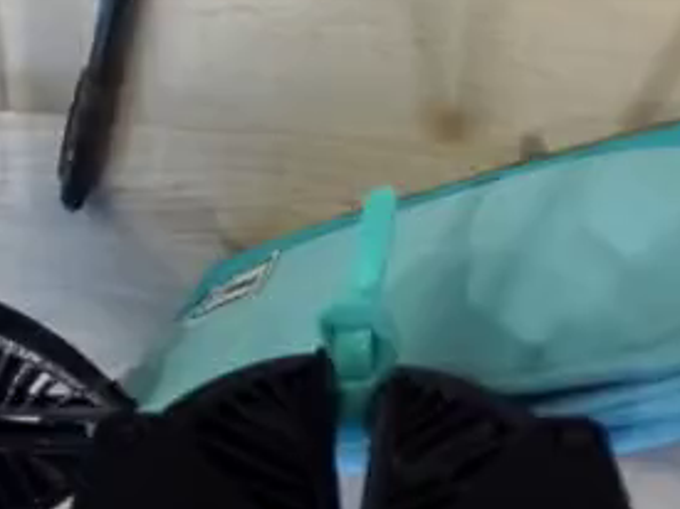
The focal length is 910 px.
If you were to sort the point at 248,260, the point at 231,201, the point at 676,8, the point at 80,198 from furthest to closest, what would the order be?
the point at 80,198, the point at 231,201, the point at 248,260, the point at 676,8

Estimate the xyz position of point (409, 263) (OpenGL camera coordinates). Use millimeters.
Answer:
(19, -2, -245)

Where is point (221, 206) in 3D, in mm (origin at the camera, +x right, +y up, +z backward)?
(-45, 18, -342)

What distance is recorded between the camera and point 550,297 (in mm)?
224

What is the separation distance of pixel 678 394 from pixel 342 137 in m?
0.16

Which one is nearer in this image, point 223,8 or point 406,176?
point 406,176

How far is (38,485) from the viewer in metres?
0.26

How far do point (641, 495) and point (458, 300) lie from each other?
10.9 centimetres

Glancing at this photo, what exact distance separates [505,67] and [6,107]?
0.22m

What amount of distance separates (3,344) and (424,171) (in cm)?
14.2

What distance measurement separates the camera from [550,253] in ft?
0.75

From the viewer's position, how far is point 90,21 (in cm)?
35.4

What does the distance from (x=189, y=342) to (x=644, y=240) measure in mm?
141

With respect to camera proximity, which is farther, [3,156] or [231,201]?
[3,156]

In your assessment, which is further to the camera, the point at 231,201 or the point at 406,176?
the point at 231,201

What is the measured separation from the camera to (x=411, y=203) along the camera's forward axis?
0.28 meters

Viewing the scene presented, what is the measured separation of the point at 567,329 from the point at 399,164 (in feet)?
0.35

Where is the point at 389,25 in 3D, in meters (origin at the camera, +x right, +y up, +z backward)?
(0.016, 0.074, -0.298)

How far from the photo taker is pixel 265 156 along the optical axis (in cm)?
32.9

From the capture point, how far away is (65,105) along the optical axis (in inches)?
14.48

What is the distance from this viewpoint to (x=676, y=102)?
0.26m

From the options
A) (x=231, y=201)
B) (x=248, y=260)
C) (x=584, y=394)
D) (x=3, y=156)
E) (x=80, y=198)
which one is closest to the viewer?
(x=584, y=394)

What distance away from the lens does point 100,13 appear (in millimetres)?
338
